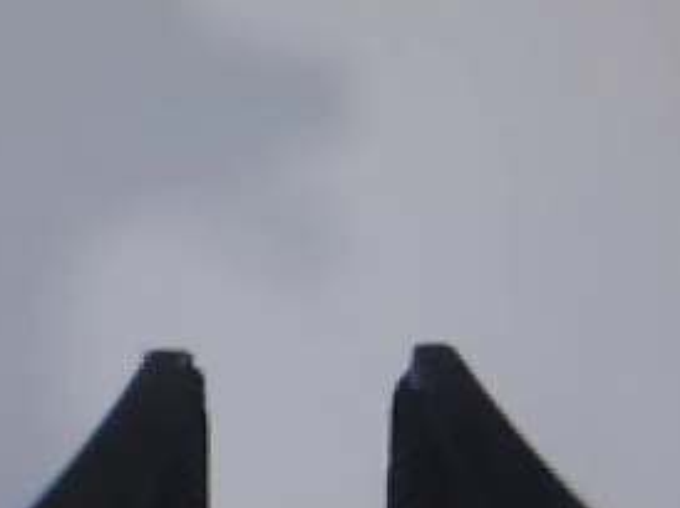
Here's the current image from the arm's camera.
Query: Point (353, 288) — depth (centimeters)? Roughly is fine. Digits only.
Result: 36
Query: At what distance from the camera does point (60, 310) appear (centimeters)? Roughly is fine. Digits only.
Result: 35
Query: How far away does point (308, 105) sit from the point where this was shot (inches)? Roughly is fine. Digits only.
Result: 14
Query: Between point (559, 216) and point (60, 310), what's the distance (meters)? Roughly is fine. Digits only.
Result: 0.15
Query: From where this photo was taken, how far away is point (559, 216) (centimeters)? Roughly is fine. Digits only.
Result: 37
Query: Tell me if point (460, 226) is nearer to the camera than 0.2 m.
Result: No.
